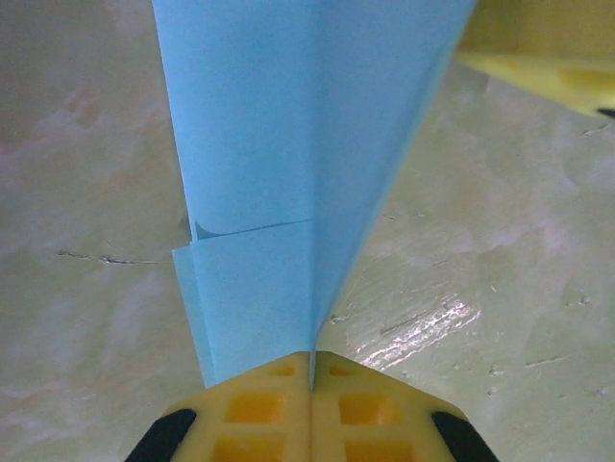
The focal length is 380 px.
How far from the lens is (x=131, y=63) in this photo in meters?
0.102

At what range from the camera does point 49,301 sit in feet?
0.336

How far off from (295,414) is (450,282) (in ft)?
0.235

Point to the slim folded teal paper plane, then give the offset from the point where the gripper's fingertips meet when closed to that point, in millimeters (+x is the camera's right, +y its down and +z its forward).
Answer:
(288, 144), offset (-6, -54, 12)

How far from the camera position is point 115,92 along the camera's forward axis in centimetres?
10.2

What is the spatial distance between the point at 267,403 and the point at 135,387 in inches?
2.18

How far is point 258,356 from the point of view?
109 mm

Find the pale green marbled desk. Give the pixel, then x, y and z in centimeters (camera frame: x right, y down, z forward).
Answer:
[501,269], at (6.1, 1.2, 11.8)

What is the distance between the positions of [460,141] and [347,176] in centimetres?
3.7

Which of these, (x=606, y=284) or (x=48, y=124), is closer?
(x=48, y=124)

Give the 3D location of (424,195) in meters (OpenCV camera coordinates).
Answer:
(0.035, -0.010, 0.114)

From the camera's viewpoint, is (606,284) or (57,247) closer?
(57,247)

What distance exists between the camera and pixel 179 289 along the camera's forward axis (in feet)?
0.349

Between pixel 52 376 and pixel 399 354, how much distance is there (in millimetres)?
99

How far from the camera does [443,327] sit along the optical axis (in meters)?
0.116

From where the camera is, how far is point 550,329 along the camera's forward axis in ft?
0.397

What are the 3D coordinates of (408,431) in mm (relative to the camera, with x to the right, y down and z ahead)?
(16, 31, 58)

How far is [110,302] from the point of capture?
0.104m
